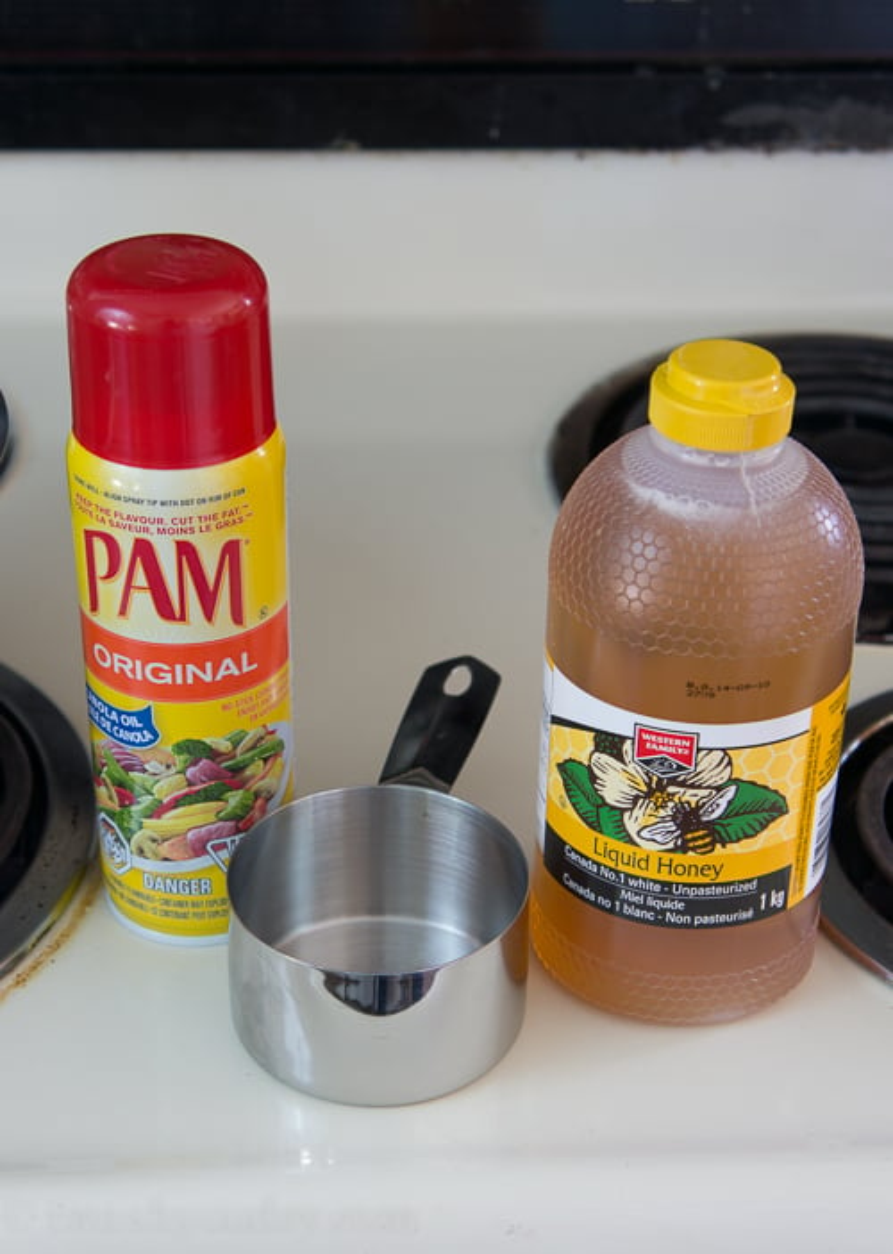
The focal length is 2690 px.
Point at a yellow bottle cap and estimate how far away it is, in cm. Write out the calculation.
Position in the image: (722, 397)
Opposite edges: (650, 392), (792, 402)
Apparent size = √((792 − 650)² + (402 − 392)²) = 142 px
Real size ≈ 3.6 cm
Depth = focal length × real size / apparent size = 2690 × 3.6 / 142 = 68.2 cm
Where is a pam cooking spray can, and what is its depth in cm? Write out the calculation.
Position in the image: (181, 567)
Opposite edges: (170, 234), (186, 942)
Apparent size = √((186 − 170)² + (942 − 234)²) = 708 px
Real size ≈ 18.9 cm
Depth = focal length × real size / apparent size = 2690 × 18.9 / 708 = 71.8 cm
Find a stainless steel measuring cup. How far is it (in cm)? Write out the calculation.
Position in the image: (386, 919)
Opposite edges: (336, 1097), (458, 658)
Apparent size = √((458 − 336)² + (1097 − 658)²) = 456 px
Real size ≈ 13.0 cm
Depth = focal length × real size / apparent size = 2690 × 13.0 / 456 = 76.7 cm
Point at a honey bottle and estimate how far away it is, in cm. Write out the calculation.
Position in the image: (693, 699)
Opposite edges: (667, 1020), (726, 340)
Apparent size = √((726 − 667)² + (1020 − 340)²) = 683 px
Real size ≈ 18.1 cm
Depth = focal length × real size / apparent size = 2690 × 18.1 / 683 = 71.3 cm
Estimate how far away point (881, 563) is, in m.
0.87
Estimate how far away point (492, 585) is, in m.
0.89
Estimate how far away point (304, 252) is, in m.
1.01
